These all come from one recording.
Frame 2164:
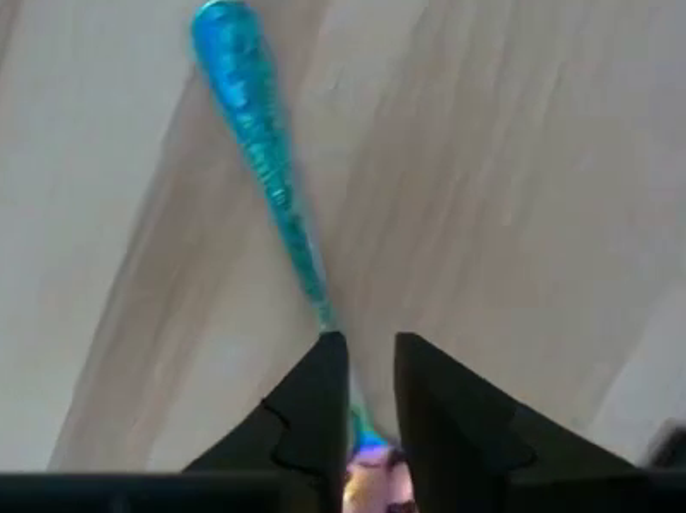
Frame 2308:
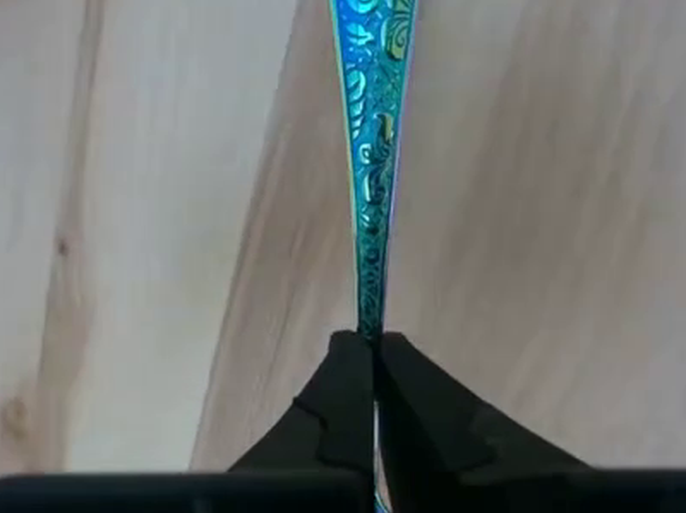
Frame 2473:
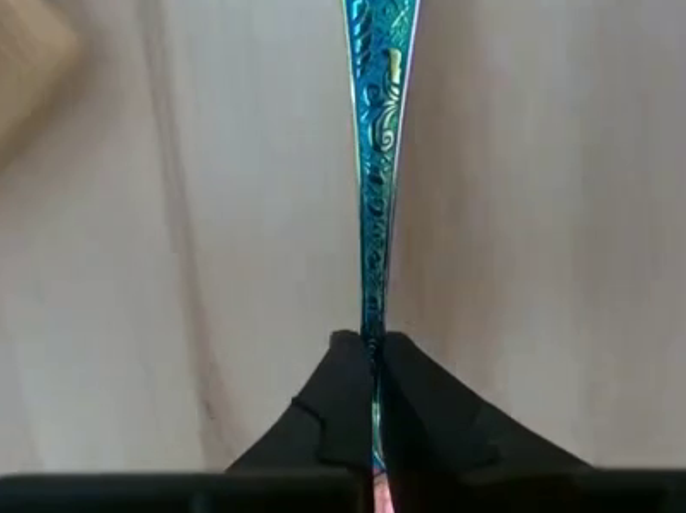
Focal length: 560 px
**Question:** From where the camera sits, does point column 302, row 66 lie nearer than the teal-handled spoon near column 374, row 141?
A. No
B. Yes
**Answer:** A

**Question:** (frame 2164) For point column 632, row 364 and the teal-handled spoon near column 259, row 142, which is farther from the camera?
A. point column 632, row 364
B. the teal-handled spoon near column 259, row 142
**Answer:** A

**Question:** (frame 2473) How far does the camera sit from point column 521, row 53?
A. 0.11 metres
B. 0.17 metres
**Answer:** A

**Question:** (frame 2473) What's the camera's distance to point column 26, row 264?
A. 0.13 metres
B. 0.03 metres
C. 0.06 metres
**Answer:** A

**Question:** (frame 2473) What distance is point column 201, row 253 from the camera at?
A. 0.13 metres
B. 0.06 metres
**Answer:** A

